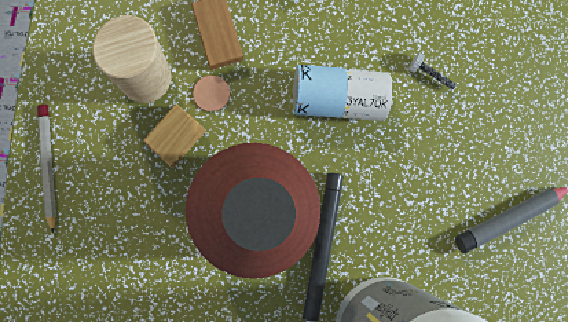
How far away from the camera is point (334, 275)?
38.2 centimetres

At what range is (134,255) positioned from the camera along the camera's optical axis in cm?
36.9

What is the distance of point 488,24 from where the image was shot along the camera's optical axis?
405mm

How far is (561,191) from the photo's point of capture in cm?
39.1

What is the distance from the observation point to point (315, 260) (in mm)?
371

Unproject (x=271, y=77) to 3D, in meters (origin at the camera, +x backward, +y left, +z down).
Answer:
(-0.385, 0.009, -0.057)

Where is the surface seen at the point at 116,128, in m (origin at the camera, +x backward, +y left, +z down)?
(-0.372, 0.113, -0.023)

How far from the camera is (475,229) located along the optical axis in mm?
383

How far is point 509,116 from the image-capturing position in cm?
40.2

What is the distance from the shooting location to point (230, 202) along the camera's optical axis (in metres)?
0.227
